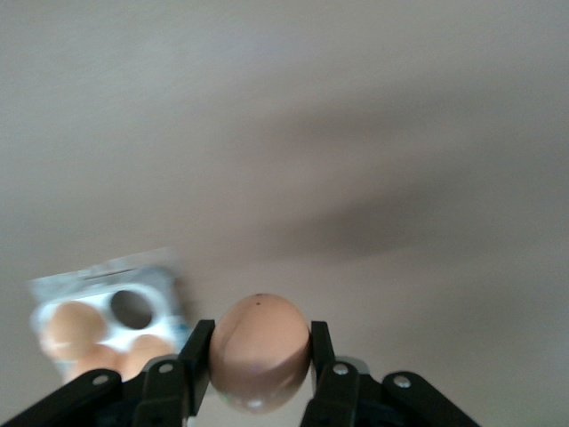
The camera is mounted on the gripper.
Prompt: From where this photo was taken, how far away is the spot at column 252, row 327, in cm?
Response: 13.8 cm

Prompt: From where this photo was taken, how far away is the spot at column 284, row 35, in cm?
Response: 23.3 cm

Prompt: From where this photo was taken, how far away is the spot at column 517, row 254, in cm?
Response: 29.7 cm

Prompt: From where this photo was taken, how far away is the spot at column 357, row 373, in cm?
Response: 11.4 cm

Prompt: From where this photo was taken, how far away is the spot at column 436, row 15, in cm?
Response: 23.1 cm

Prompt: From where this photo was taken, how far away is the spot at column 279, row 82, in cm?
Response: 24.4 cm

